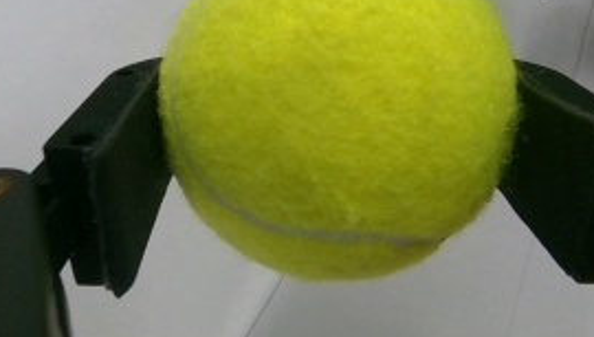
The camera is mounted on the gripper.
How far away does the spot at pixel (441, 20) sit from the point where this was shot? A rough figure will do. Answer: Approximately 3 in.
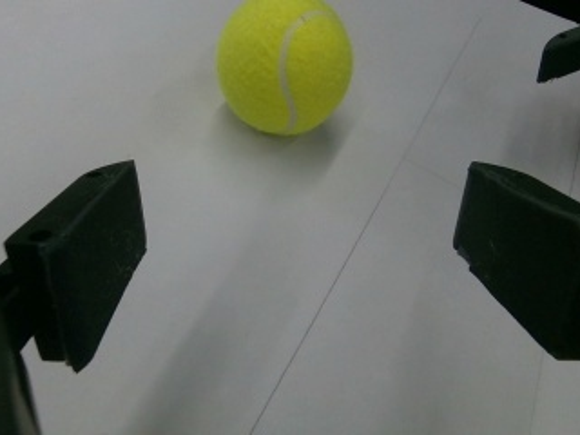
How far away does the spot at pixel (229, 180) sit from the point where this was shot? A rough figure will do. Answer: Approximately 7 in.
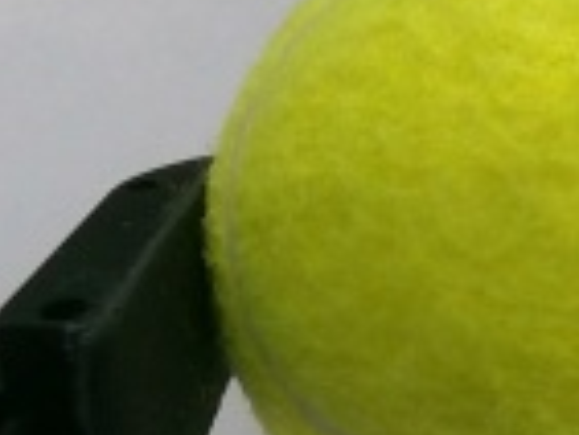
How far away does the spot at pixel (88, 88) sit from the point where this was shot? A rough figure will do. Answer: Approximately 13 in.
